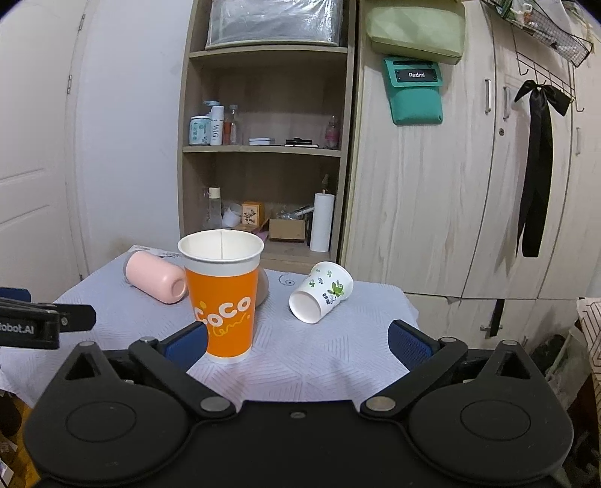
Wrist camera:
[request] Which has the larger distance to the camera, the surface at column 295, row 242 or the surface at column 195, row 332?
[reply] the surface at column 295, row 242
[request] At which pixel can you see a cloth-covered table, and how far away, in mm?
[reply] column 338, row 349, 334 mm
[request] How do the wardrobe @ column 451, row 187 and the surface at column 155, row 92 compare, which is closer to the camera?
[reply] the wardrobe @ column 451, row 187
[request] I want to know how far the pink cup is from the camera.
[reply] 372 mm
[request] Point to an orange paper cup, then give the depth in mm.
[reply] column 222, row 297, 249 mm
